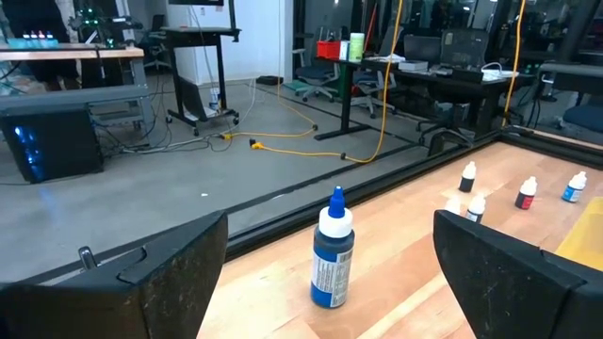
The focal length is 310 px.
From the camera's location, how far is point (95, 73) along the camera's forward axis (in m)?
2.426

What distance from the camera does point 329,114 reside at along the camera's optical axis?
3.663 m

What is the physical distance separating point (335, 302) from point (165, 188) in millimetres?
2004

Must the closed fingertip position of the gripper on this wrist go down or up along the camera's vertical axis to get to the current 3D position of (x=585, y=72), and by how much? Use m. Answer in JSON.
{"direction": "up", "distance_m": 0.294}

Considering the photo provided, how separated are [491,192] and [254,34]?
4557 millimetres

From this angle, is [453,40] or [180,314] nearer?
[180,314]

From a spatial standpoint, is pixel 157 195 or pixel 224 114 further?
pixel 224 114

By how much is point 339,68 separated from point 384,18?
70.8 centimetres

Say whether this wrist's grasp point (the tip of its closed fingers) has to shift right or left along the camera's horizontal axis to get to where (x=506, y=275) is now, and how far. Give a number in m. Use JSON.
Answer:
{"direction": "right", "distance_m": 0.038}

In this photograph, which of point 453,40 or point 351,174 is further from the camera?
point 453,40

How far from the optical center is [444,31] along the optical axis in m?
2.850

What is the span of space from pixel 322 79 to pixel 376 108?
739mm

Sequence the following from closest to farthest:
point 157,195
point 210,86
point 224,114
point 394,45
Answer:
point 157,195 < point 394,45 < point 224,114 < point 210,86

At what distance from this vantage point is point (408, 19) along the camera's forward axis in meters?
3.243

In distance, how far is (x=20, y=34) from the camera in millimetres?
2066

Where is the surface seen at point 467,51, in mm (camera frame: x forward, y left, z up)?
(2787, -1508, 1121)

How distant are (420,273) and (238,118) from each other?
10.648 feet

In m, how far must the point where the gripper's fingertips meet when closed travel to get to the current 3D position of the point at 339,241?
0.142

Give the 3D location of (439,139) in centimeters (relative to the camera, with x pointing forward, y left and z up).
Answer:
(67.1, -29.9, 7.3)

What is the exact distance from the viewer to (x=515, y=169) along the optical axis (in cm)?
56.8

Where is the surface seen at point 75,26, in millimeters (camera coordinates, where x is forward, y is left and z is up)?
(2001, 1515, 969)

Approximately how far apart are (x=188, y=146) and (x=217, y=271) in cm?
278.9

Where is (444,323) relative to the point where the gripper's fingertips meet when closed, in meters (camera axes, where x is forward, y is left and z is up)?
(0.160, -0.115, -0.115)

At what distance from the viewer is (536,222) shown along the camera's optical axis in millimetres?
414

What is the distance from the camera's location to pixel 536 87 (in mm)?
1001

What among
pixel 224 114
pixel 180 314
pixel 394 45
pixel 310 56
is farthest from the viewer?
pixel 310 56

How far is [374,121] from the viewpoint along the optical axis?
11.256ft
